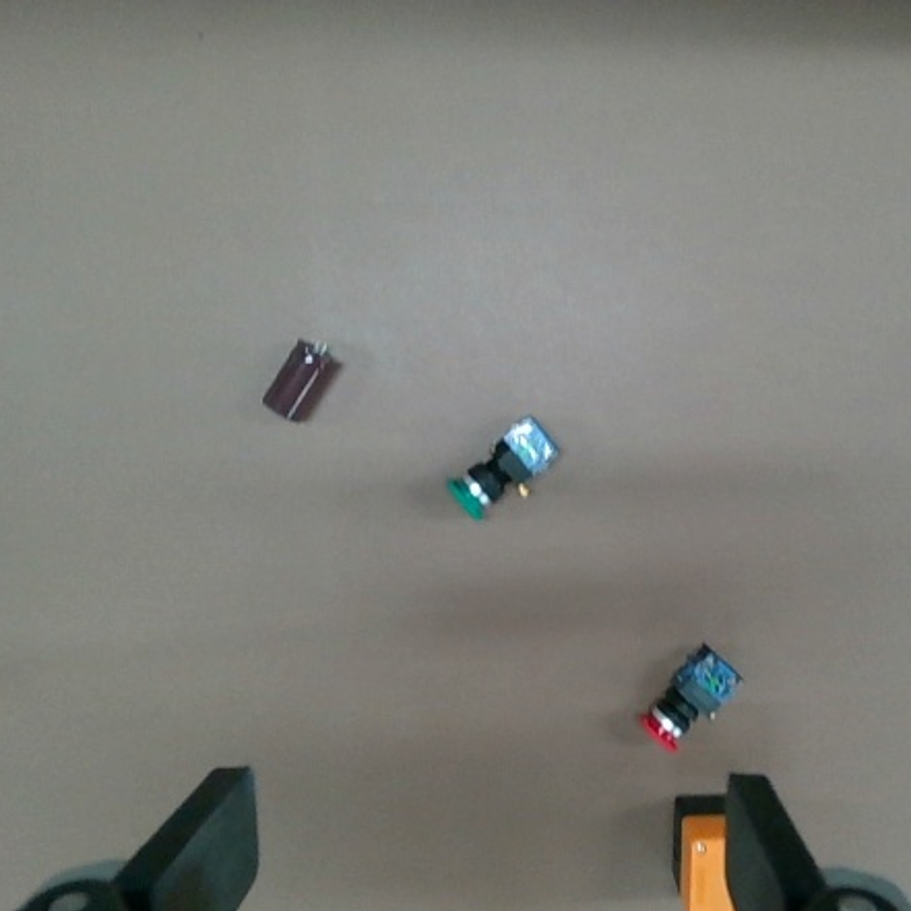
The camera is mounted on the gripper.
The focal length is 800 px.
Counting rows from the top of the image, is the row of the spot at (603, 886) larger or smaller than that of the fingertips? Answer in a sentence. The row number is larger for the spot at (603, 886).
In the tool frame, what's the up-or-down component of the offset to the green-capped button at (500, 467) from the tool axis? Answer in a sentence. Aligning the fingers with the green-capped button at (500, 467), as seen in the wrist camera, takes a vertical move of 1.4 inches up.
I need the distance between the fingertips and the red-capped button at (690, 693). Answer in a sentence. The gap from the gripper tips to the red-capped button at (690, 693) is around 17.5 inches.
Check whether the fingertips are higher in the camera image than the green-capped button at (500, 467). No.
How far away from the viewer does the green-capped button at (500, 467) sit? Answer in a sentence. In camera coordinates, the green-capped button at (500, 467) has a depth of 21.9 inches.
